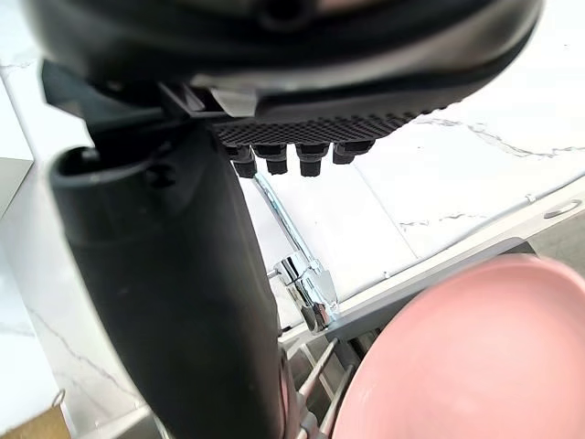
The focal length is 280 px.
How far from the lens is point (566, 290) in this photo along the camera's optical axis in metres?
0.16

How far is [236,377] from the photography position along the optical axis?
6.3cm

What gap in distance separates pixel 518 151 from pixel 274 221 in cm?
37.3

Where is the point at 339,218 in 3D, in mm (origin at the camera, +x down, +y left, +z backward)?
(-9, -71, -460)

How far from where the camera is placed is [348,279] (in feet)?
1.50

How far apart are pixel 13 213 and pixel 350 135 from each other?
48.08 inches

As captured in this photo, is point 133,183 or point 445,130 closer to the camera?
point 133,183

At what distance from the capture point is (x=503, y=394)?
16.1cm

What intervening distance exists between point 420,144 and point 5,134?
113.2 cm

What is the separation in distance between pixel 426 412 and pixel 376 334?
8.8cm

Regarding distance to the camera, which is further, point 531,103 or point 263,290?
point 531,103

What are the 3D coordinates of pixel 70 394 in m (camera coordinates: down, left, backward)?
(0.496, 0.657, -0.792)

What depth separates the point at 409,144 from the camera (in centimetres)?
41.3

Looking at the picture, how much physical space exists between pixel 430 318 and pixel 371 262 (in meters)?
0.22

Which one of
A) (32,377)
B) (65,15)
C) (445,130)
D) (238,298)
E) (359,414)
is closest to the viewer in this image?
(65,15)

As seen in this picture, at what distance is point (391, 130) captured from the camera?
0.238 feet

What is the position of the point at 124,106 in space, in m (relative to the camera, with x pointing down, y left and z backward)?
(-0.020, 0.030, -0.048)

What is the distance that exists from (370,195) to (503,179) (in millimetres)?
173

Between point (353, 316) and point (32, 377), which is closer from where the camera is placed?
point (353, 316)

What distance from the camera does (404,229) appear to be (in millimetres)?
419

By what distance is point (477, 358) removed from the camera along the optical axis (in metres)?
0.18

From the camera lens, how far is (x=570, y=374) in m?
0.14

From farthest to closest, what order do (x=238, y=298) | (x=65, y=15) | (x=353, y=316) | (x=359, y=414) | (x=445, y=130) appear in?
(x=445, y=130) > (x=353, y=316) > (x=359, y=414) > (x=238, y=298) > (x=65, y=15)
